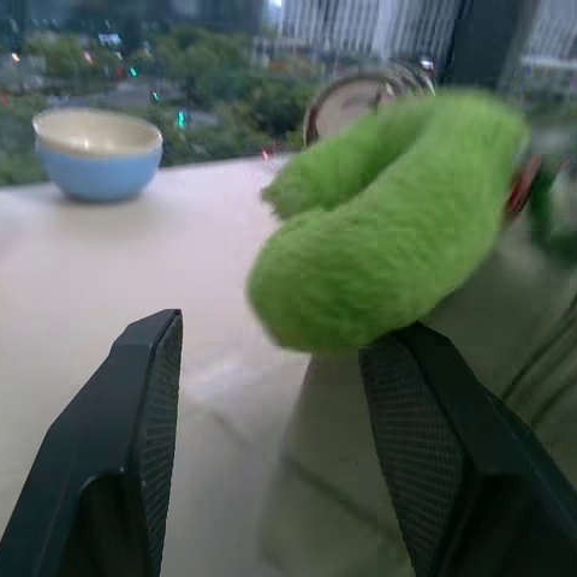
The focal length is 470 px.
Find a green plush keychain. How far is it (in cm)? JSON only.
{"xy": [390, 207], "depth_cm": 7.4}
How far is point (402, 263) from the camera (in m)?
0.07
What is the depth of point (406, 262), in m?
0.07
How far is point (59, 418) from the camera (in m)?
0.07
